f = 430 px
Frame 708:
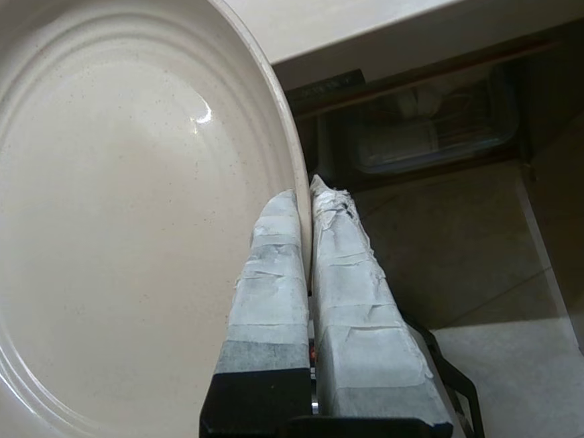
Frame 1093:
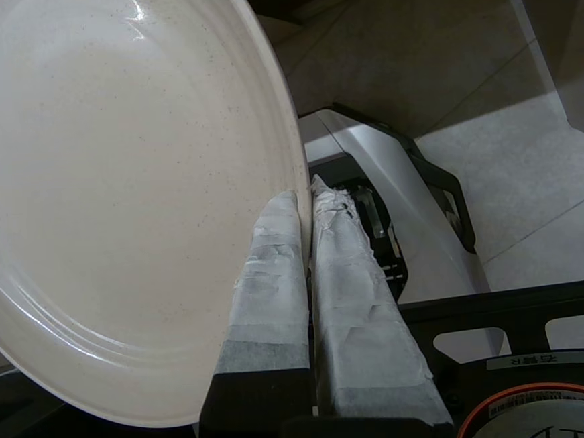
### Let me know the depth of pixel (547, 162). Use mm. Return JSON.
{"estimate_mm": 928}

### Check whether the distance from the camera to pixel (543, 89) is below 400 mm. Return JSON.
{"estimate": false}

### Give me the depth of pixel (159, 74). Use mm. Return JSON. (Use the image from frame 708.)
{"estimate_mm": 175}

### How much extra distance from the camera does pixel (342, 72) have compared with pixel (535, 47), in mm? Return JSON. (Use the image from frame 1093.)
{"estimate_mm": 132}

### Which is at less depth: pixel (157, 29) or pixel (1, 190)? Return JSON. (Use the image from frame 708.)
{"estimate": "pixel (157, 29)"}

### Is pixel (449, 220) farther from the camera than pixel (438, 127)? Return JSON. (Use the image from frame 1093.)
{"estimate": false}

